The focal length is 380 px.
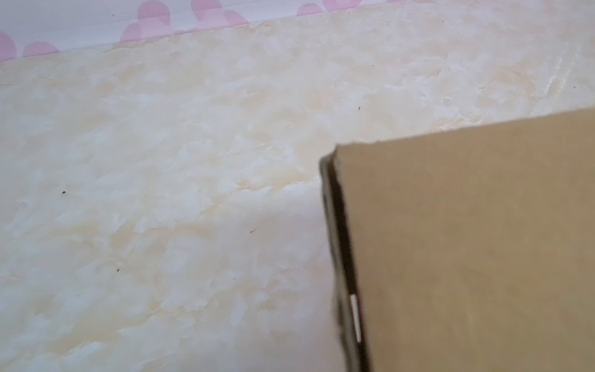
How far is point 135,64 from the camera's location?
397mm

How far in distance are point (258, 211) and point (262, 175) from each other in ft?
0.102

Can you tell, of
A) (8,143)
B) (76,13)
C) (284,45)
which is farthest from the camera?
(76,13)

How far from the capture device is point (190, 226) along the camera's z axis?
266 millimetres

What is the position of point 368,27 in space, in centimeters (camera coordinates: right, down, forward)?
(8.0, -16.3, 42.1)

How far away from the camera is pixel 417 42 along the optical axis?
0.394 metres

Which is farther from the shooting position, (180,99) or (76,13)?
(76,13)

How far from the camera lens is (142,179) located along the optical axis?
29.9 cm

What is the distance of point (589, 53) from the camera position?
1.187 ft

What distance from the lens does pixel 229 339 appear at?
0.703 feet

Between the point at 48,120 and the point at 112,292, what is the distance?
17.8 cm

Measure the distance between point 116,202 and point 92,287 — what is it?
2.42 inches

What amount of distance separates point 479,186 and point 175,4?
454mm

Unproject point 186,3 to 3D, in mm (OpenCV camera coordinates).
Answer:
(-115, -184, 450)

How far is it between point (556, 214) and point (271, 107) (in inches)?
11.78

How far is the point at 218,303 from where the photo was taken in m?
0.228

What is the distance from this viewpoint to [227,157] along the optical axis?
0.305 m

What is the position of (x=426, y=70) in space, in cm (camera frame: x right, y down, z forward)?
(12.6, -10.5, 36.1)

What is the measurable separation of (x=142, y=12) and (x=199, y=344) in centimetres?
35.7

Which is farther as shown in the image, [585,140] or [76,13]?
[76,13]

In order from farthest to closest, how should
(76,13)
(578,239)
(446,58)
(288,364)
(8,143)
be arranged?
1. (76,13)
2. (446,58)
3. (8,143)
4. (288,364)
5. (578,239)

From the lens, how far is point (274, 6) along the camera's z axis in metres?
0.467

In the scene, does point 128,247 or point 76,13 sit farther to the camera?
point 76,13
